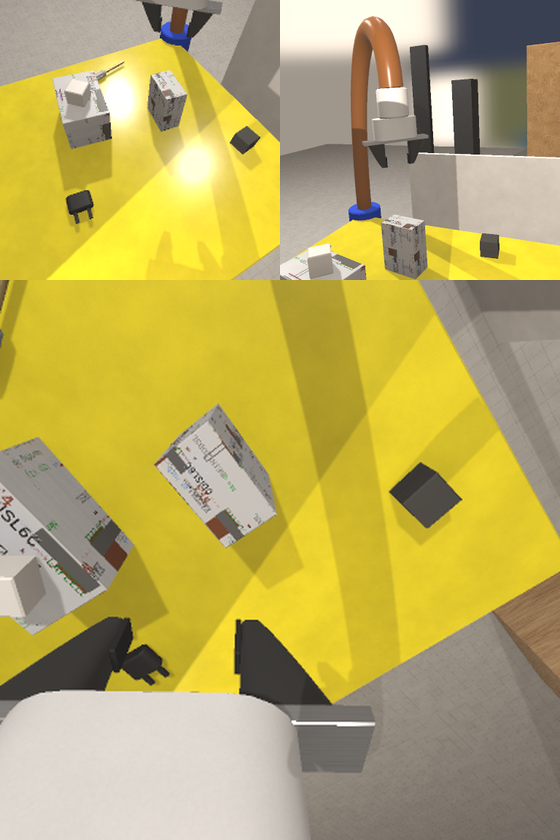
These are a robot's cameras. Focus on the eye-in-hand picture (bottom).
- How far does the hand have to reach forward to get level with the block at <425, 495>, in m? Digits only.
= 0.175
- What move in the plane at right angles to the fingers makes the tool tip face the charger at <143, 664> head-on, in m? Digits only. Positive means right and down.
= (-0.091, 0.204)
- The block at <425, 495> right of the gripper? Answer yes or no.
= Yes
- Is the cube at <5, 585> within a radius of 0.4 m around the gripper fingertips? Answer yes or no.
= Yes
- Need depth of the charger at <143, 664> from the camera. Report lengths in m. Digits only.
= 0.402
